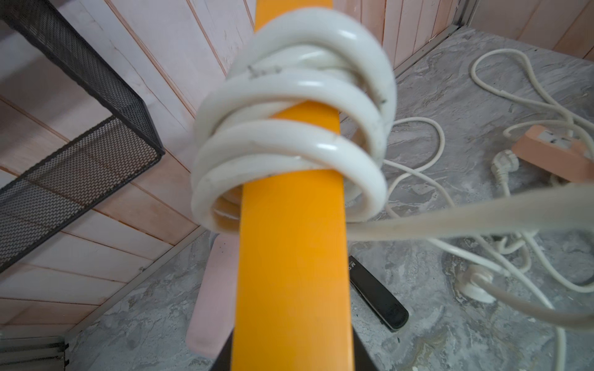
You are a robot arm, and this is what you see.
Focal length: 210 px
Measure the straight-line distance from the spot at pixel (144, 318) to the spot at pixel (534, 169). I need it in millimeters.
Just about 698mm.

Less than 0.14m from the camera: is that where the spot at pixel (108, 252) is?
no

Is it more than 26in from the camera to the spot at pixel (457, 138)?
no

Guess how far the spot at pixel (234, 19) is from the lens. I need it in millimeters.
The camera is 270mm from the spot at pixel (234, 19).

